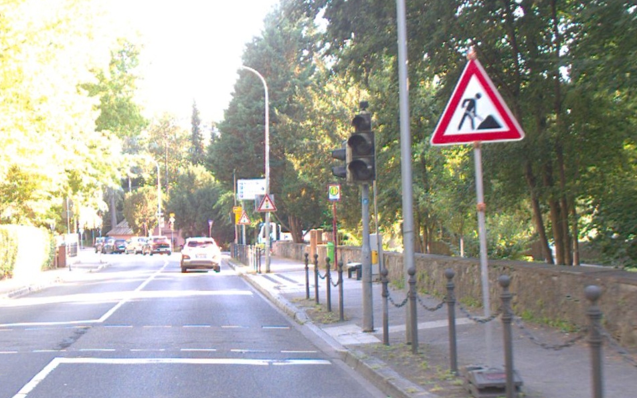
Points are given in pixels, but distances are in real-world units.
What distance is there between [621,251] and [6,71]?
938 inches

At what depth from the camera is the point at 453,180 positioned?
28.7 metres

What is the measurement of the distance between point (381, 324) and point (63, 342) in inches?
212

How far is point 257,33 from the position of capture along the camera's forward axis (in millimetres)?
76713

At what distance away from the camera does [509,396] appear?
31.1 feet

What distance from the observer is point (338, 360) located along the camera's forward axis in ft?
47.2

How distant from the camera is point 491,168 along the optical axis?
25912mm

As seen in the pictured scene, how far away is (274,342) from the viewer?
16631 millimetres

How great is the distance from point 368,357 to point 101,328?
6.89 metres

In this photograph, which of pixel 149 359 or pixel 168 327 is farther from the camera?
pixel 168 327

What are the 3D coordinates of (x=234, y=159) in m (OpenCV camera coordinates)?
(-5.66, -2.56, 72.79)

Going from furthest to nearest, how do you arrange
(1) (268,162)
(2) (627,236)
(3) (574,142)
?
(1) (268,162)
(3) (574,142)
(2) (627,236)

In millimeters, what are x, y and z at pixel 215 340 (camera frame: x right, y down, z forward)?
(-1596, 2080, 16590)

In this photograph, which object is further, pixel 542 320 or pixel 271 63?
pixel 271 63

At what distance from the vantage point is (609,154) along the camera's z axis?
25.5 meters

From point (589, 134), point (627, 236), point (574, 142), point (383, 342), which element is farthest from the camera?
point (589, 134)

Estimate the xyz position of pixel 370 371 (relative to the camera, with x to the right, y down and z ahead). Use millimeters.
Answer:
(595, 1914, 12611)

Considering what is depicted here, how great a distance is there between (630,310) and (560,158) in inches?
407

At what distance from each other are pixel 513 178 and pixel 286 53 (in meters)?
50.1

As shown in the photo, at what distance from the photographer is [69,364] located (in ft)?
43.3

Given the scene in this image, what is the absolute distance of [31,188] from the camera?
5350 centimetres

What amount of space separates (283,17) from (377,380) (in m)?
8.05

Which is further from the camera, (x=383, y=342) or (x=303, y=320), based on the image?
(x=303, y=320)
